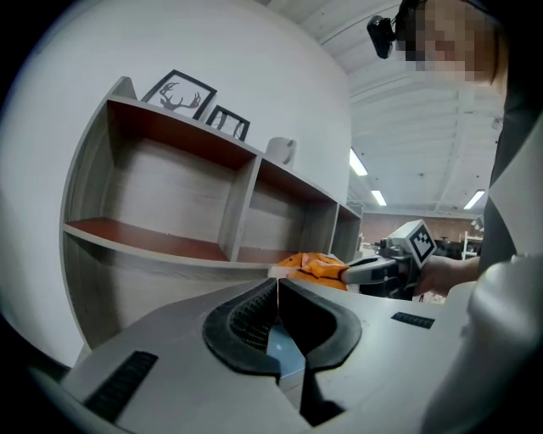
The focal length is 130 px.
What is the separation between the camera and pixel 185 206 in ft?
0.891

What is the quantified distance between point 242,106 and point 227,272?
509 mm

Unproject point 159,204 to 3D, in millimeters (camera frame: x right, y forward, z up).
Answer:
(-264, 237, 28)

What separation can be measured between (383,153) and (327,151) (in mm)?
2258

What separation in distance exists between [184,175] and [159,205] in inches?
3.69

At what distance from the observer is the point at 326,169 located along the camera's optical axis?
1.869 ft

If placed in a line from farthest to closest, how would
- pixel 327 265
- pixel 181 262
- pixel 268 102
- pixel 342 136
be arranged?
pixel 342 136
pixel 268 102
pixel 327 265
pixel 181 262

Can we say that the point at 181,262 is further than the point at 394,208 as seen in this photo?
No

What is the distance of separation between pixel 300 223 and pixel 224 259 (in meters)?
0.342

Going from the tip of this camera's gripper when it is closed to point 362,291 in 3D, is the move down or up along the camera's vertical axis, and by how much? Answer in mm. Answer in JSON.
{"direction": "down", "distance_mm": 101}

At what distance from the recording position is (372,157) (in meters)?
2.018

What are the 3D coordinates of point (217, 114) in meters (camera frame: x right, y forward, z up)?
(-0.155, 0.277, 0.280)

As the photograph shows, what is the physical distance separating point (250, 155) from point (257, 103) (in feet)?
0.947

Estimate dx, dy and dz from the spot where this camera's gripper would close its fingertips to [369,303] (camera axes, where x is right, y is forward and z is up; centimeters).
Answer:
(4.2, -5.9, 0.7)

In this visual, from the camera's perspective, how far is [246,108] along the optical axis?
330mm

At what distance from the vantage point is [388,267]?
0.168 meters

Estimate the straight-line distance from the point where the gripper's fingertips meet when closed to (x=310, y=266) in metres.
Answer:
0.110

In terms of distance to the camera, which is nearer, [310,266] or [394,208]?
[310,266]

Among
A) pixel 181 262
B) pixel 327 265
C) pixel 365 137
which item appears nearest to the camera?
pixel 181 262

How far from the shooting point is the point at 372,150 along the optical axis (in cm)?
184.8

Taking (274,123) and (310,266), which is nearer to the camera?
(310,266)

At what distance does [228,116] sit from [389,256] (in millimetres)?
515

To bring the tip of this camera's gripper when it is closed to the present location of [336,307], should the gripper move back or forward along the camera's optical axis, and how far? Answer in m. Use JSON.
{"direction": "back", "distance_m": 0.055}

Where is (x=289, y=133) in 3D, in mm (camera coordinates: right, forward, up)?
(57, 432, 314)

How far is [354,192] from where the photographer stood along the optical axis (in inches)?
145.03

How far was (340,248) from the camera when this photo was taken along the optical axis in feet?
1.945

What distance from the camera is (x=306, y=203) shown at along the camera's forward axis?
0.503 metres
